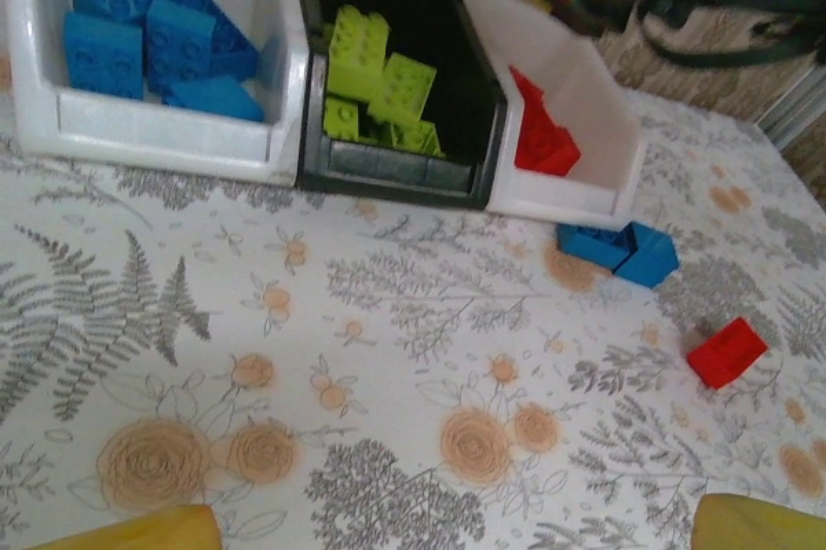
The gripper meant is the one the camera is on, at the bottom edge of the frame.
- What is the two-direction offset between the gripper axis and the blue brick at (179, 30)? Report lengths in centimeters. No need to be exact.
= 14 to the left, then 9 up
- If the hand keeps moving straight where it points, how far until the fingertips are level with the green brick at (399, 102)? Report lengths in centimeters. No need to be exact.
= 29
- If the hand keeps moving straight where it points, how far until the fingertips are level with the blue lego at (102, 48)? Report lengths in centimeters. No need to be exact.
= 22
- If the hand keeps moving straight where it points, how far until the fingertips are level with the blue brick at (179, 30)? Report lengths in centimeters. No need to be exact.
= 25
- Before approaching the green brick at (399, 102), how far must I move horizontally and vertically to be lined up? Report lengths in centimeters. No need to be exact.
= 3 to the left, then 5 up
